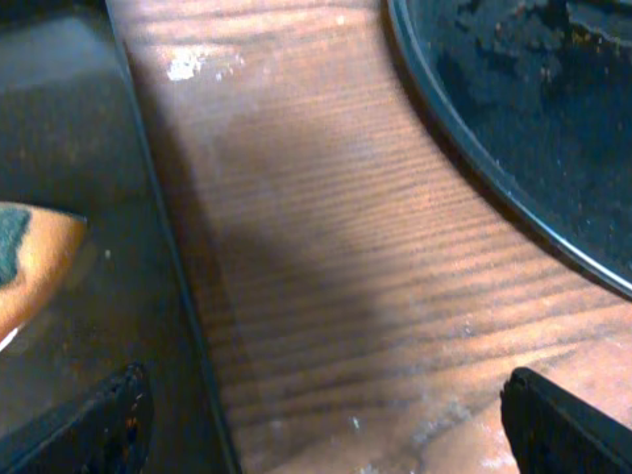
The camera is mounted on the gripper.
From the viewpoint of this shot, is point column 537, row 418 under 3.4 cm away? True or false?
Answer: false
Estimate how far from the lens point column 314, row 213 is. Answer in a sentence.
Answer: It's 18.1 cm away.
I'd like the distance from the camera to point column 94, row 319. Answer in a sentence.
Answer: I'd estimate 16.2 cm.
